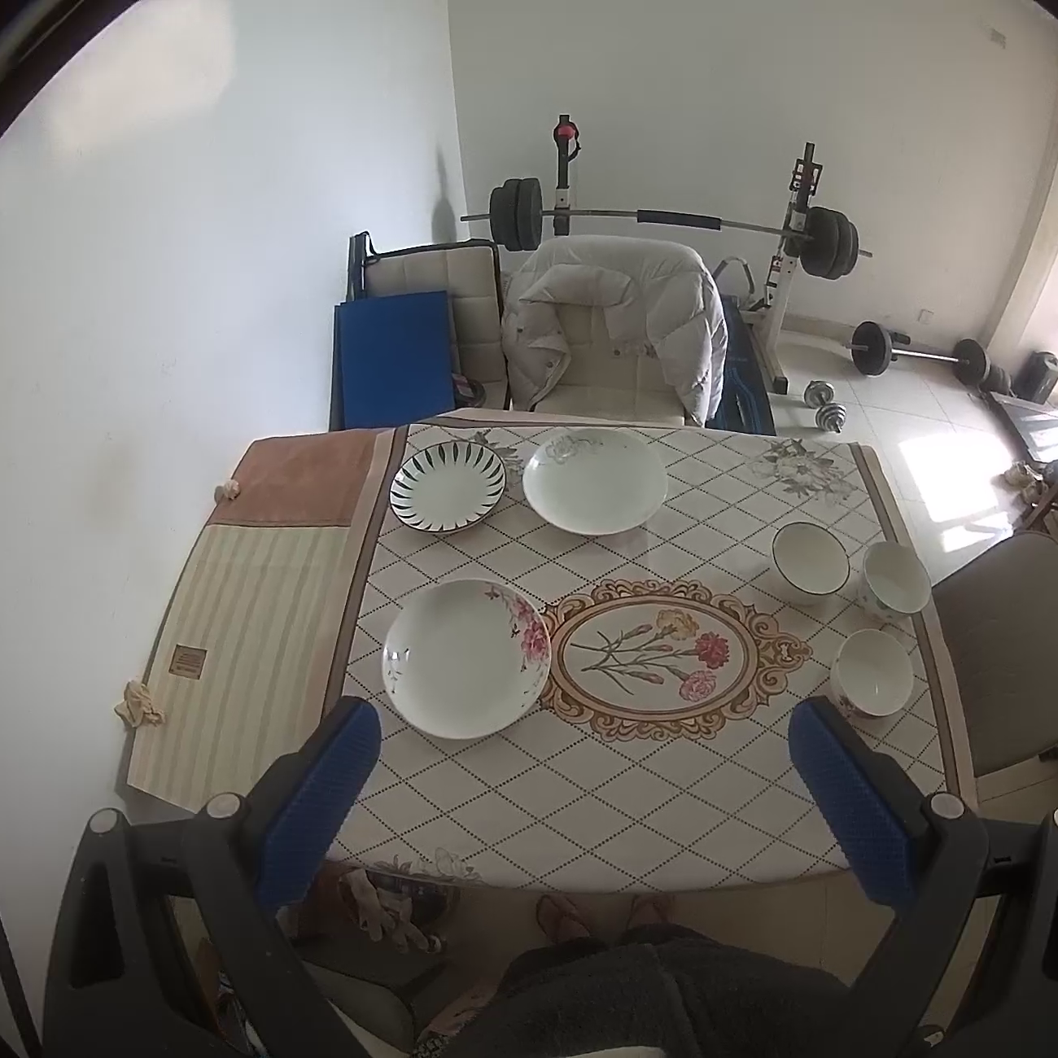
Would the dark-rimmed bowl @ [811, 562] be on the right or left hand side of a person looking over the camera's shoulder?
right
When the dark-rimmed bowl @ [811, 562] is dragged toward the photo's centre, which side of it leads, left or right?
left
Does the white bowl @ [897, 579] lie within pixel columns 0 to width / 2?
no
